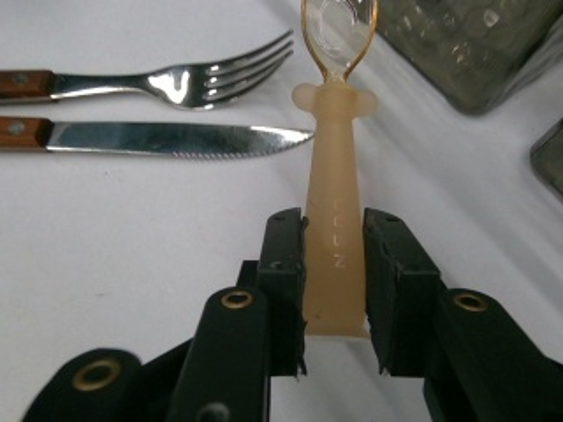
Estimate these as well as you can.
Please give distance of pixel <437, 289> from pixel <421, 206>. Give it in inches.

~3.0 in

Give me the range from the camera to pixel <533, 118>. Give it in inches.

~5.9 in

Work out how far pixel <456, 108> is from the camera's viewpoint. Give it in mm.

~152 mm

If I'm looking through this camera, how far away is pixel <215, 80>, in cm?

~16.4 cm

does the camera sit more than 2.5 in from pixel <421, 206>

Yes

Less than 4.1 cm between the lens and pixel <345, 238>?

No

